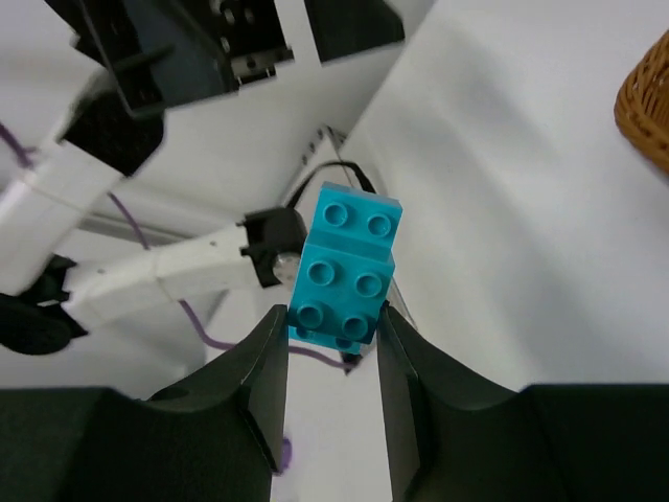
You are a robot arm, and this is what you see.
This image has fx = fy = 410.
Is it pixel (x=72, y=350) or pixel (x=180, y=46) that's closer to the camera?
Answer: pixel (x=180, y=46)
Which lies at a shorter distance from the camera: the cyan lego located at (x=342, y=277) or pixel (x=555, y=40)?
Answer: the cyan lego located at (x=342, y=277)
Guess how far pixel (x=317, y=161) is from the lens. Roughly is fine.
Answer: about 73 centimetres
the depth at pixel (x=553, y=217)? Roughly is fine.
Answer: about 35 centimetres
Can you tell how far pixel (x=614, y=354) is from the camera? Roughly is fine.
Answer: about 29 centimetres
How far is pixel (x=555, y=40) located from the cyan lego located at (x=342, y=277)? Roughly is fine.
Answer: about 38 centimetres
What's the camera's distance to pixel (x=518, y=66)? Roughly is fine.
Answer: about 41 centimetres
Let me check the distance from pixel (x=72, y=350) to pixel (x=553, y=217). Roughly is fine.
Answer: about 117 centimetres
